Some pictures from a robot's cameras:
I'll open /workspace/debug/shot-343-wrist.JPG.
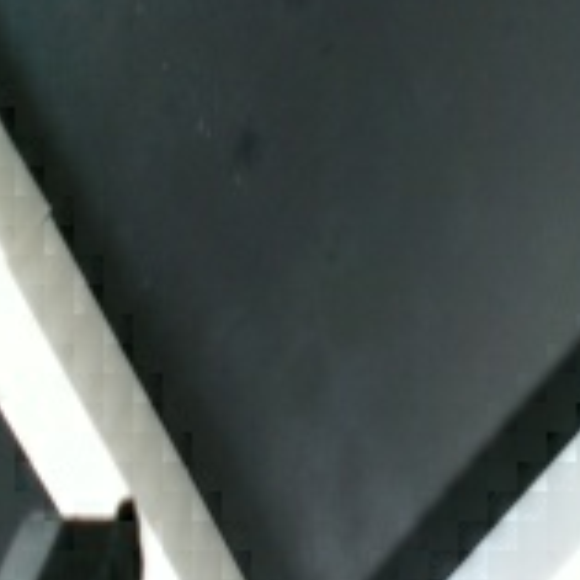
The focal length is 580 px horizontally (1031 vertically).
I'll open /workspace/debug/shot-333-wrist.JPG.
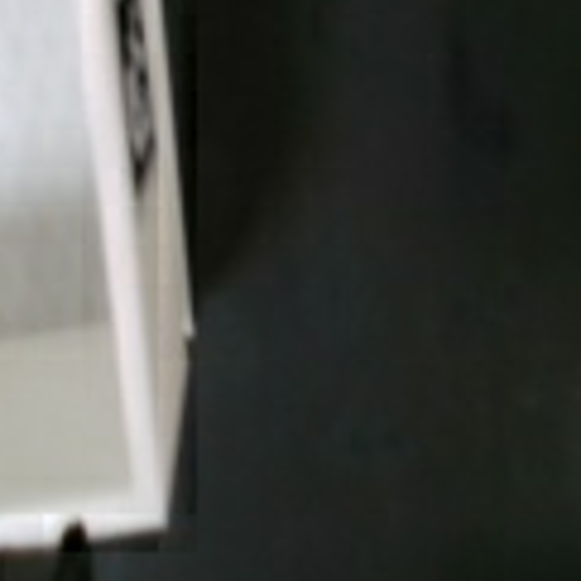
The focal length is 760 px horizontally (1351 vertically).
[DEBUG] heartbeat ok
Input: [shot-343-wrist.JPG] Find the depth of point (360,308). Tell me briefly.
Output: About 20.6 cm from the camera.
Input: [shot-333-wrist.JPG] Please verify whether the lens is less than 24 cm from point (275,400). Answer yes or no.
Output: yes
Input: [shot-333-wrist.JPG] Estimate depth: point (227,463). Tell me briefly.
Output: 18.9 cm from the camera.
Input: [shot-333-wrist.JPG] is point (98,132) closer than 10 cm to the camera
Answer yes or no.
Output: no
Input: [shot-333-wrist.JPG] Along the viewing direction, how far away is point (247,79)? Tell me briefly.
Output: Estimated at 16.6 cm.
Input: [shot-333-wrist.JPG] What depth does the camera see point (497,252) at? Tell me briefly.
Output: 17.6 cm or so.
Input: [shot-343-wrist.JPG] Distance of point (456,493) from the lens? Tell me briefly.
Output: Somewhere near 21.8 cm.
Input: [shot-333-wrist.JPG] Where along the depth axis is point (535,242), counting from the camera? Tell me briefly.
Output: 17.5 cm.
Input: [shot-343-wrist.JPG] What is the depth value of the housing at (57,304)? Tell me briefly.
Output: It's roughly 19.2 cm from the lens.
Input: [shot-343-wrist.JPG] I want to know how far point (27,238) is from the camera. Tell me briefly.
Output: The camera is 19.1 cm from point (27,238).
